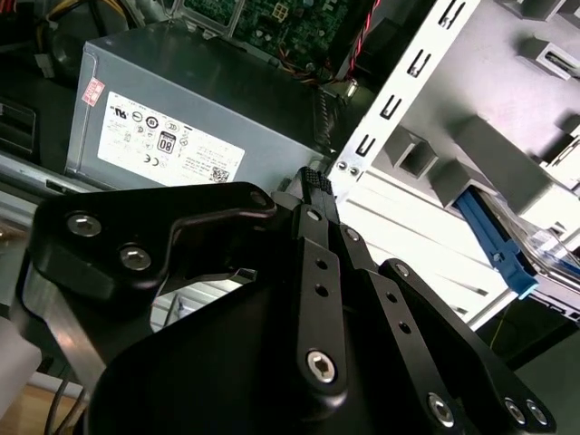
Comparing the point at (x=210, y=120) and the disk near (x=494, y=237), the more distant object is the disk near (x=494, y=237).
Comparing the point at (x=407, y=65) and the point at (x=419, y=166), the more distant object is the point at (x=419, y=166).
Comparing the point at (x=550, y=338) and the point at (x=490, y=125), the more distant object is the point at (x=550, y=338).
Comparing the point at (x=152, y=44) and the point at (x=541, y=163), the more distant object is the point at (x=541, y=163).
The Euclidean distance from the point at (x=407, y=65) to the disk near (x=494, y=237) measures 18.8 centimetres.
